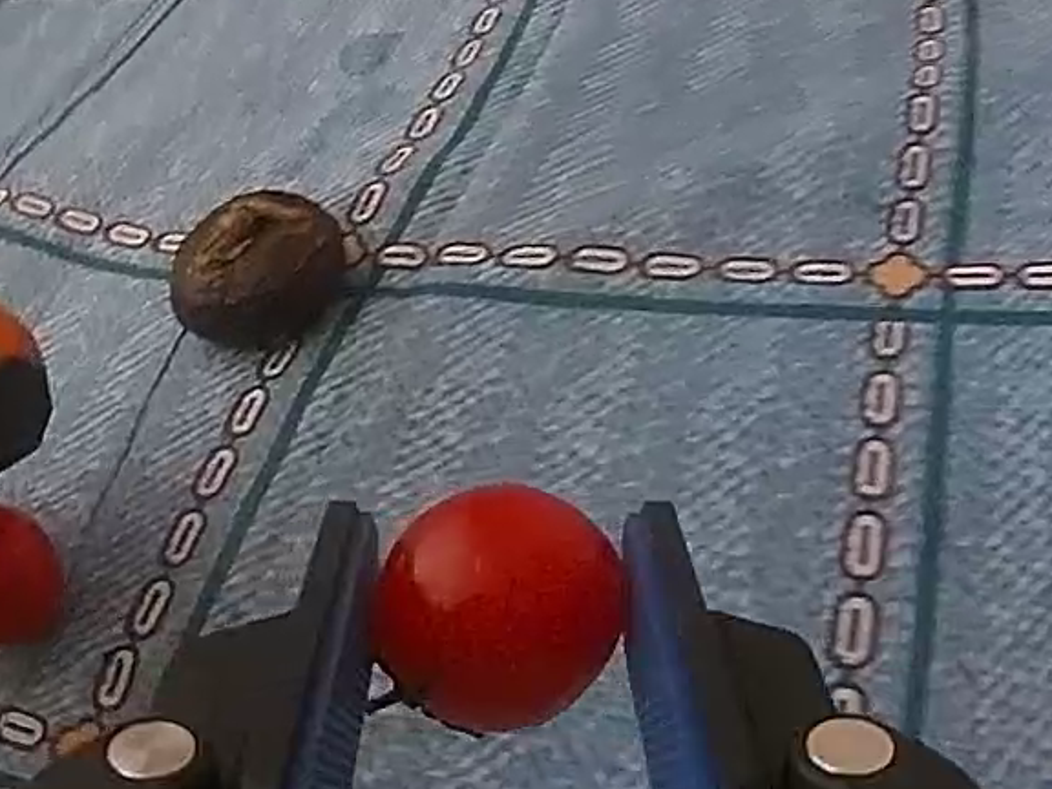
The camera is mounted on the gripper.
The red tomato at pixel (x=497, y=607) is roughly 0.026 m across.
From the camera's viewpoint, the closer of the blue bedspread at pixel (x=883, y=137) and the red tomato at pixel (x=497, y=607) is the red tomato.
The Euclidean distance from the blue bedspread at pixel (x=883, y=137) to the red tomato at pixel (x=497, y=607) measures 0.173 m.
